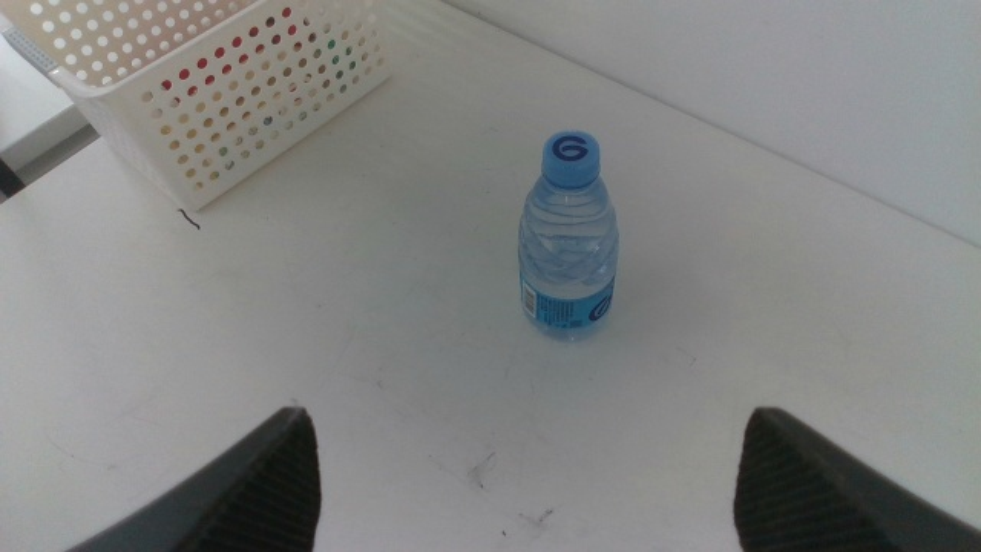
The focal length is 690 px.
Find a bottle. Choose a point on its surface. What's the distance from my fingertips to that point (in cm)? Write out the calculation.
Where the fingertips would meet: pixel (523, 466), depth ≈ 11.9 cm
Bottle: pixel (570, 236), depth ≈ 42.6 cm
Ahead = object depth − fingertip depth = 42.6 − 11.9 = 30.7 cm
Right of the fingertips ≈ 4.8 cm
Down from the fingertips ≈ -5.8 cm
Straight-line distance = √(ahead² + right² + down²) = √(30.7² + 4.8² + (-5.8)²) = 31.6 cm
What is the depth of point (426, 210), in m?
0.584
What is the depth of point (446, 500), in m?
0.440
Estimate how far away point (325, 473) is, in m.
0.454
